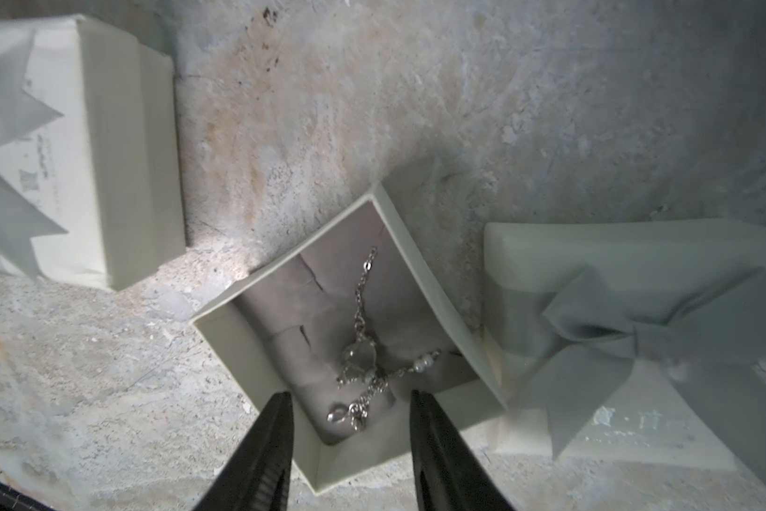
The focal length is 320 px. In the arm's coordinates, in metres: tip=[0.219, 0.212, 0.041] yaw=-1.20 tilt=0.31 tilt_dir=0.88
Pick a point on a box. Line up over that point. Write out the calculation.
Box: pixel (79, 166)
Going straight down, the gripper lands at: (358, 354)
Gap right in the image: about -0.079 m
Gap up in the image: about 0.066 m
Image right, in the arm's axes = (cos(yaw), sin(yaw)) = (cos(-1.20), sin(-1.20)) = (0.362, -0.932)
Image up, in the arm's axes = (-sin(yaw), cos(yaw)) = (0.932, 0.362)
Move = gap right * image right + gap up * image up = -0.079 * (0.362, -0.932) + 0.066 * (0.932, 0.362) = (0.033, 0.098) m
New position = tip + move = (0.219, 0.212) + (0.033, 0.098) = (0.252, 0.310) m
Distance to move = sqrt(0.033^2 + 0.098^2) = 0.103 m
Lined up before the move (within 0.02 m)? 0.103 >= 0.02, so no
